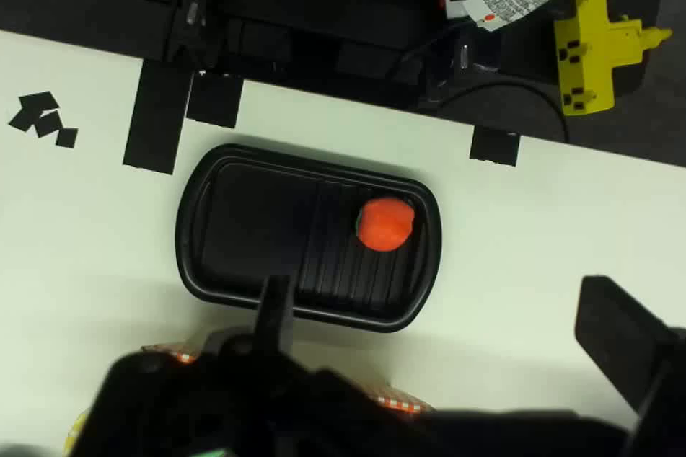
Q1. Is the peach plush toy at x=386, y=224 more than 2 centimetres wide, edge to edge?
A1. Yes

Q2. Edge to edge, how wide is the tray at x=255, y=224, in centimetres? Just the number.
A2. 14.8

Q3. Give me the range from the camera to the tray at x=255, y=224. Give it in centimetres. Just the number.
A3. 53.8

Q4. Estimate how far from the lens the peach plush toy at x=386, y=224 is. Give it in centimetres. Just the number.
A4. 48.8

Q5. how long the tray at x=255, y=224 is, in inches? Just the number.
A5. 10.2

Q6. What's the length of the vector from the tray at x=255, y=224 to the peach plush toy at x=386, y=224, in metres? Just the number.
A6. 0.137

